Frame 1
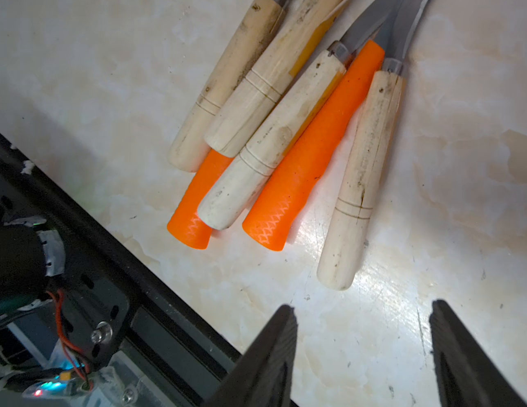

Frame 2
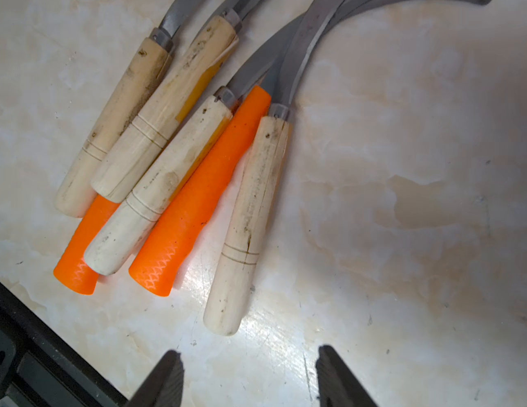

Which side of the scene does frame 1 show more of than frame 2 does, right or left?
left

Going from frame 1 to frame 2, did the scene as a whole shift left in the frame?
yes

